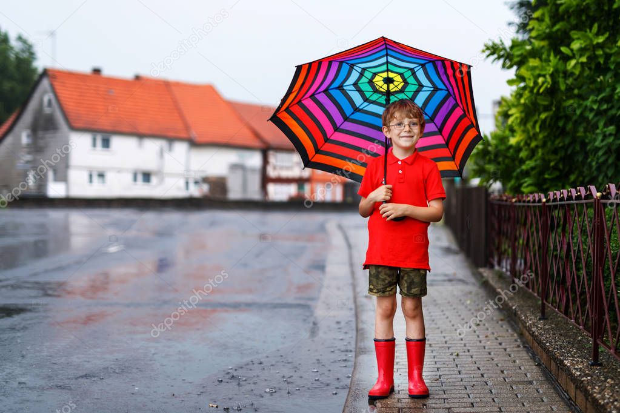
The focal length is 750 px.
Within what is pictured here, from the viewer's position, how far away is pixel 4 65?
67.8 m

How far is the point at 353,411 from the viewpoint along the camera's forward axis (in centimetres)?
443

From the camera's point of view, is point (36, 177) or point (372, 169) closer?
point (372, 169)

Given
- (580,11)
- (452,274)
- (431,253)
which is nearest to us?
(580,11)

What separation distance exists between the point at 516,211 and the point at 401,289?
3.64 metres

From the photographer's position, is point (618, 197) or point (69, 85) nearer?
point (618, 197)

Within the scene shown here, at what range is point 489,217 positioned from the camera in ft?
34.3

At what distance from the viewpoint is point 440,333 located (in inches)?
264

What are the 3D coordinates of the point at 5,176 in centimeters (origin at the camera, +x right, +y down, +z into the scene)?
(-2312, -228, 5659)

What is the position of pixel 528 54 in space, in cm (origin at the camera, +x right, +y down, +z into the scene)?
(253, -176, 863)

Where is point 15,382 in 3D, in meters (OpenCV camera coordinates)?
(-1.98, 1.18, 5.01)

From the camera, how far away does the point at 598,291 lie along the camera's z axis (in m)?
4.44

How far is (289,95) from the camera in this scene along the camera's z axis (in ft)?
16.2

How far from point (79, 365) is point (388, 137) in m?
2.86

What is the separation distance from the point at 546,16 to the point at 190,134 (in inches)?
1965

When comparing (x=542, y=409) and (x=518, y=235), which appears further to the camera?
(x=518, y=235)

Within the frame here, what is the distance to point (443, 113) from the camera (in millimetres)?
5102

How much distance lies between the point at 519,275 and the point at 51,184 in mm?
47308

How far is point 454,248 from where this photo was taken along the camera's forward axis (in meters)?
15.4

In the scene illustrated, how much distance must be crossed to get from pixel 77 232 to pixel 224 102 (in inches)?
1733

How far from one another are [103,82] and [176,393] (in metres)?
53.1

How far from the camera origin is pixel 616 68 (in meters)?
6.86

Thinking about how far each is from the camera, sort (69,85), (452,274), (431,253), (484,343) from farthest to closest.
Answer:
1. (69,85)
2. (431,253)
3. (452,274)
4. (484,343)
